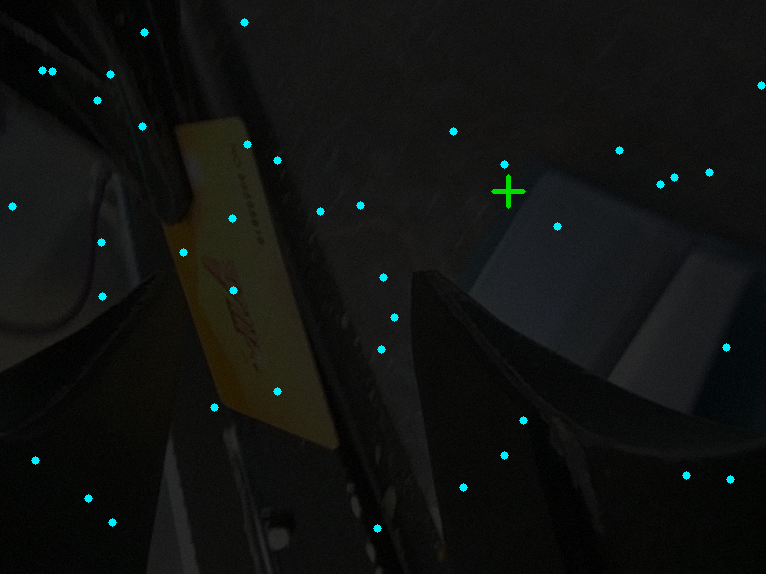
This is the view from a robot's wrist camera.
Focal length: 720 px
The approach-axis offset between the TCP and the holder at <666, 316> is 48 millimetres.
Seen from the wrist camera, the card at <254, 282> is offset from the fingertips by 11 millimetres left.
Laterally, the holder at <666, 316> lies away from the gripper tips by 130 millimetres right.
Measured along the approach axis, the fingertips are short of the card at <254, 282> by 16 millimetres.
